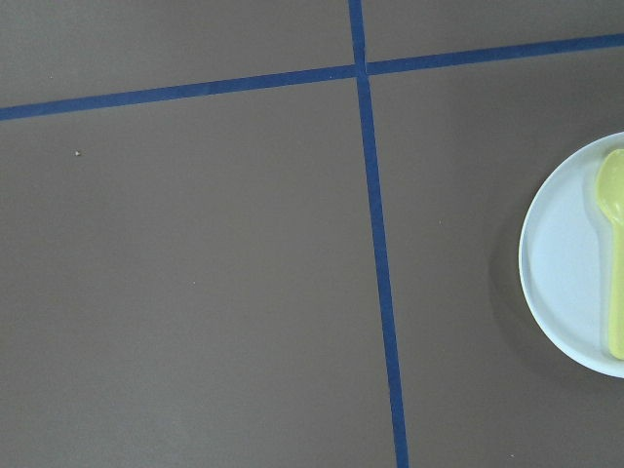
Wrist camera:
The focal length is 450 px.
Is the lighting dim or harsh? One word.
Dim
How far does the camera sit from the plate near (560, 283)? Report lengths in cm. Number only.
35.7
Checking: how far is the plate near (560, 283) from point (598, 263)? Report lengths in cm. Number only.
3.3
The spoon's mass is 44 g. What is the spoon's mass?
44 g
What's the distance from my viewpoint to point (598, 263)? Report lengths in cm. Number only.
35.6
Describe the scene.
A camera looks down on a plain brown-grey surface marked with crossing blue lines. At the right edge, partly cut off, is a round white plate with a pale yellow spoon on it. The rest of the surface is mostly empty.
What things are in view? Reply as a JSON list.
["white plate", "yellow spoon", "brown-grey surface", "blue lines"]
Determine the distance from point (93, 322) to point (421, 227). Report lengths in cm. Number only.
28.2
